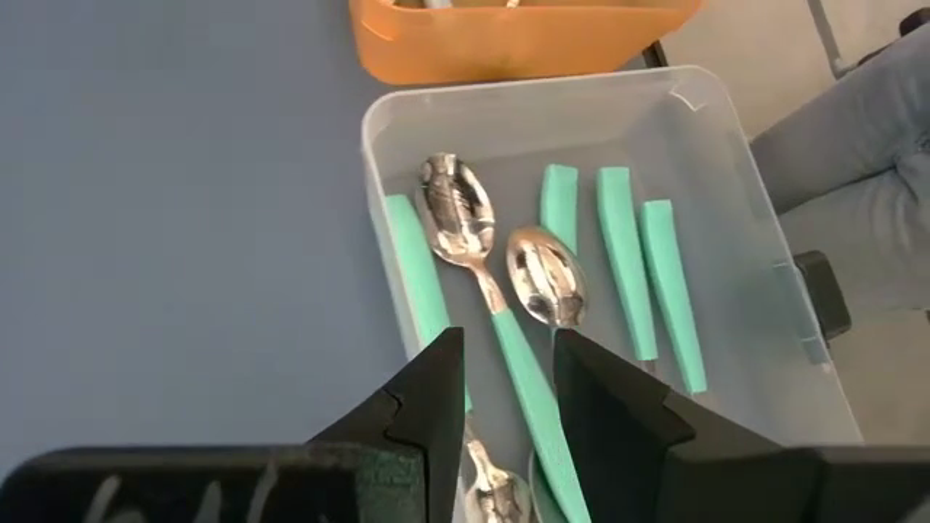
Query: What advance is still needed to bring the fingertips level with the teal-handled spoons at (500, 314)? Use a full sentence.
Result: Along where the gripper points, the separation between its tips and the teal-handled spoons at (500, 314) is 11.2 centimetres.
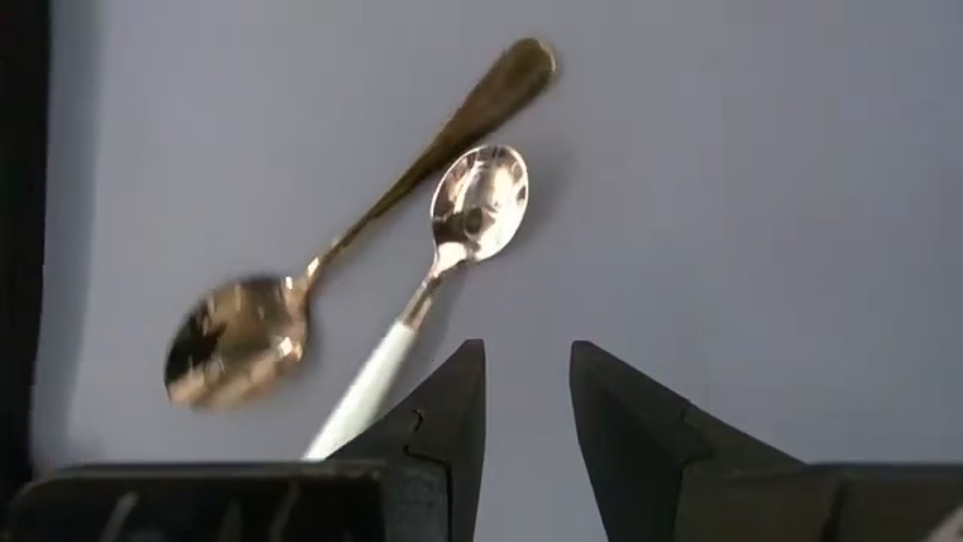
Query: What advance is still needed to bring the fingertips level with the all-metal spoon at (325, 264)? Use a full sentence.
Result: Along where the gripper points, the separation between its tips and the all-metal spoon at (325, 264) is 6.7 centimetres.
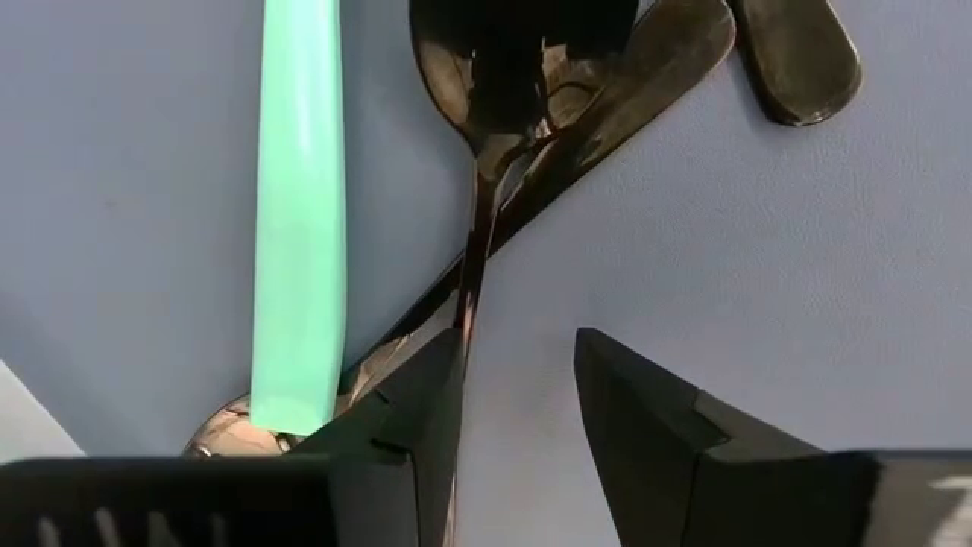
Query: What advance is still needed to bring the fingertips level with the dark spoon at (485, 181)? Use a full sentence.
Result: Along where the gripper points, the separation between its tips and the dark spoon at (485, 181) is 1.0 centimetres.
